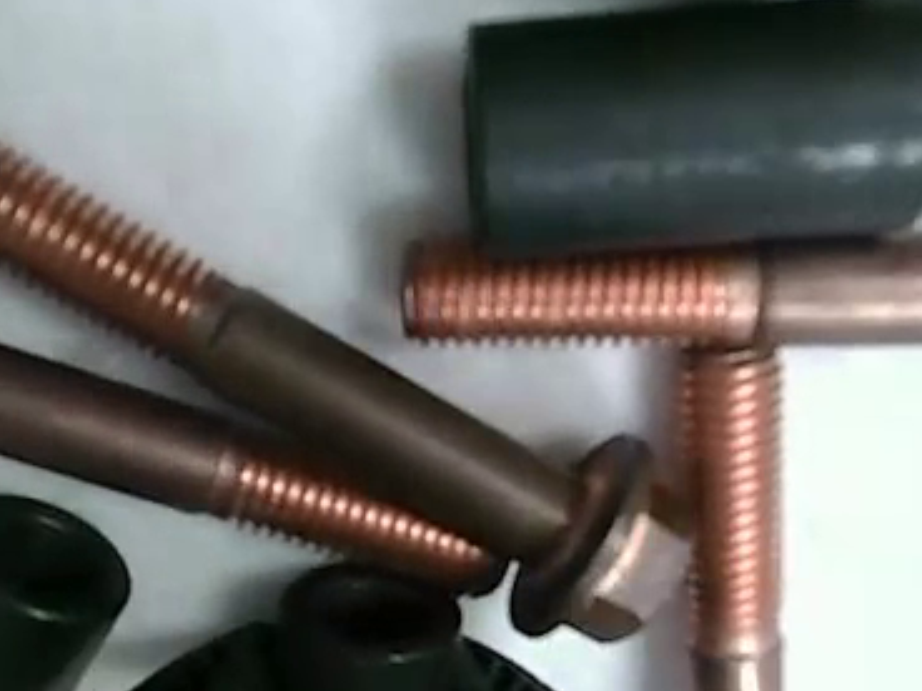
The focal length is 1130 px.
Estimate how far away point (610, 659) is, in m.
0.116
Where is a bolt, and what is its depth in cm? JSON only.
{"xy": [600, 532], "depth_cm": 9.3}
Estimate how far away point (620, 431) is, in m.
0.104
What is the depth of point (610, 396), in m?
0.103
